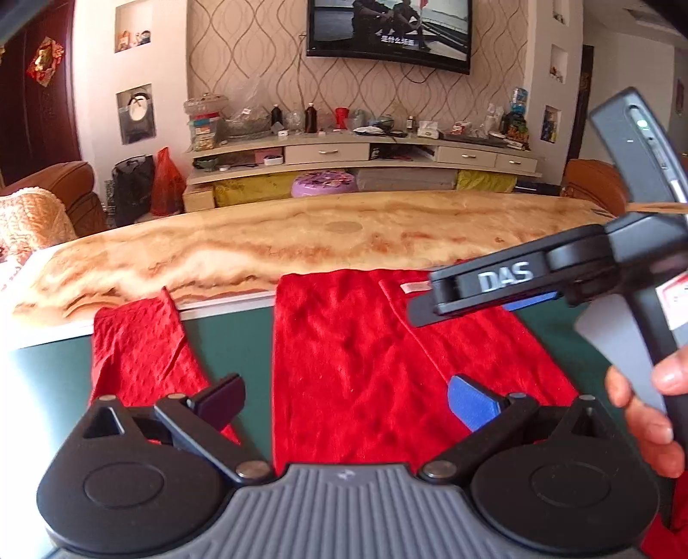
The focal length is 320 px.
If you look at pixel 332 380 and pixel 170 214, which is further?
pixel 170 214

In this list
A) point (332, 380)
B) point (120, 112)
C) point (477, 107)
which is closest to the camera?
point (332, 380)

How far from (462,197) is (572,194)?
1.295 meters

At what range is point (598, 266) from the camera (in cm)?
9.3

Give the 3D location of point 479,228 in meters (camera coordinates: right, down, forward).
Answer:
(0.214, -0.116, 0.480)

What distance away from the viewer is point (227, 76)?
146.2cm

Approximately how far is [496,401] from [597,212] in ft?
3.009

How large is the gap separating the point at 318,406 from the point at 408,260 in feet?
0.779

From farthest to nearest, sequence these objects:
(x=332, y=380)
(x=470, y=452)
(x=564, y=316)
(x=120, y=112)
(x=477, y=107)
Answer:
(x=477, y=107), (x=120, y=112), (x=564, y=316), (x=332, y=380), (x=470, y=452)

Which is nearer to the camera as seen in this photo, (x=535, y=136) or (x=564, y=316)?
(x=564, y=316)

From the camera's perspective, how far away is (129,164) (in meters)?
1.439

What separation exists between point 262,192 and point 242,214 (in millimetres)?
1321

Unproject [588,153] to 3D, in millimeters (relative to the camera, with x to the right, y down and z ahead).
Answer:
(2500, -1518, 2354)

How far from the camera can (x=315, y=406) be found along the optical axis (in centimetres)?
20.1

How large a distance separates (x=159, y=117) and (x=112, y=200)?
56.2 cm

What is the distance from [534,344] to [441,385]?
0.108 metres

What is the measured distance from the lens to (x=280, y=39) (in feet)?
4.610

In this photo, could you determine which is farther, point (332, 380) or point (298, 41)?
point (298, 41)

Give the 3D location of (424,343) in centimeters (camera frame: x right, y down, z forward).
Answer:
(6.1, 3.6, 24.9)

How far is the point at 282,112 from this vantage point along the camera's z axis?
66.28 inches

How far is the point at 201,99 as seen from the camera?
1365 mm

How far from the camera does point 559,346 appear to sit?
25.2 cm

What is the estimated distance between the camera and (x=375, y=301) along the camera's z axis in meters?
0.287
